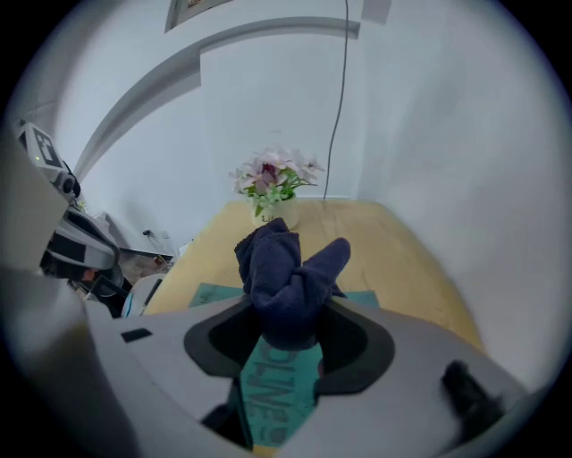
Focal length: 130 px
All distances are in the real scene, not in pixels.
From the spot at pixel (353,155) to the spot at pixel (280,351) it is 654 mm.
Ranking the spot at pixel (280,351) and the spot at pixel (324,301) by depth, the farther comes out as the spot at pixel (280,351).
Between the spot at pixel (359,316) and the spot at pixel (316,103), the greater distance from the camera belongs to the spot at pixel (316,103).
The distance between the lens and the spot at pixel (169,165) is 603 mm.
